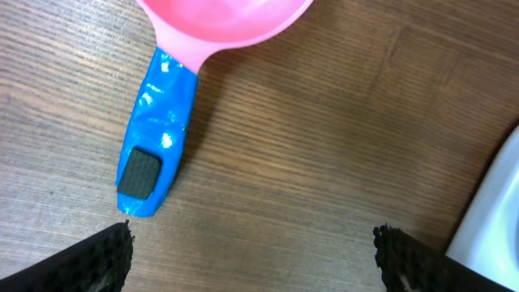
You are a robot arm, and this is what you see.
Query: How far are the gripper fingertips from the pink scoop at (203, 27) in centimeters?
Result: 8.8
